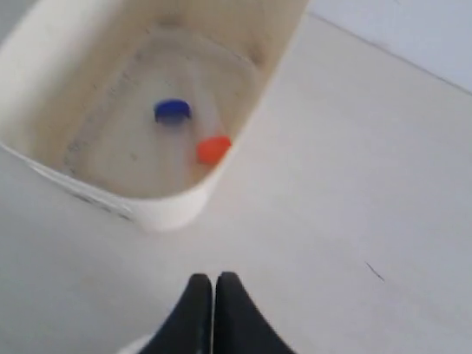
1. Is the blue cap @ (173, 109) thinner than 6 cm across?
yes
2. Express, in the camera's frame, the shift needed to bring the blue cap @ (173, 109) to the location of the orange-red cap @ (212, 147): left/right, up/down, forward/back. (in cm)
right: 4.0 cm; down: 4.1 cm; back: 2.8 cm
